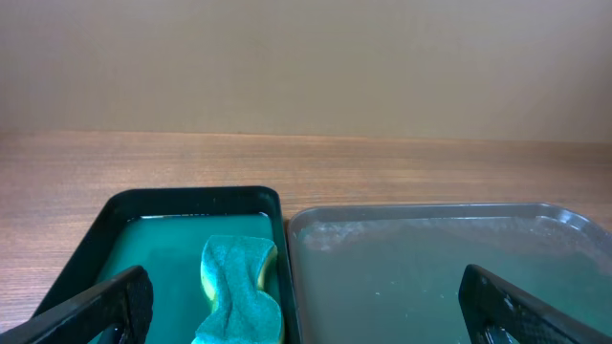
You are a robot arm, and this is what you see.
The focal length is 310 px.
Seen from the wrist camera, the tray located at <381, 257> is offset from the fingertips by 82 millimeters right.
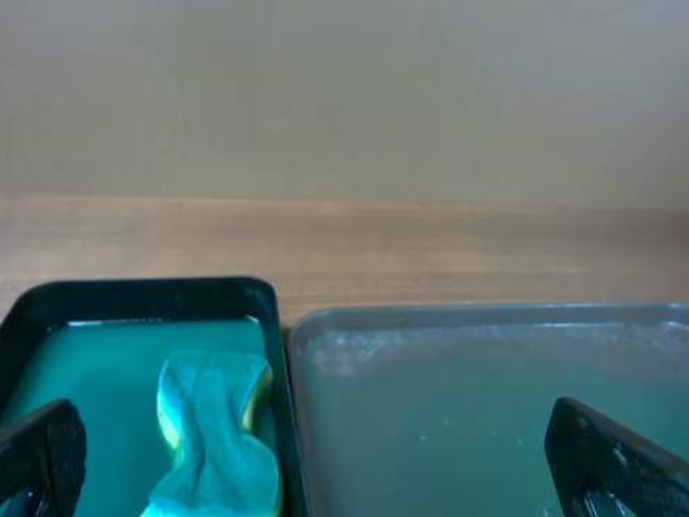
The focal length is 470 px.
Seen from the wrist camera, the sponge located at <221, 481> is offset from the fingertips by 47 millimeters left.
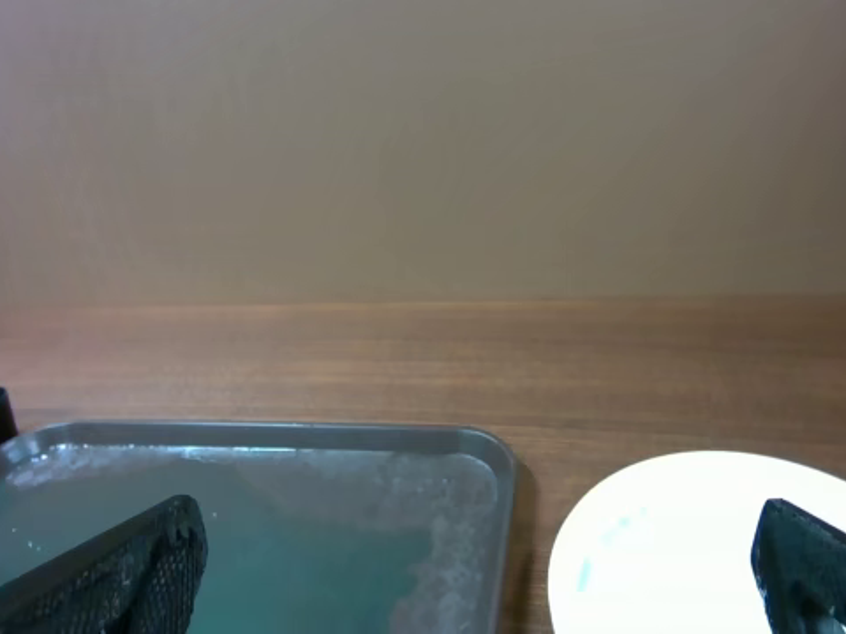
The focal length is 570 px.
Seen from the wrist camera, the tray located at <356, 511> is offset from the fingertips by 78 millimeters left.
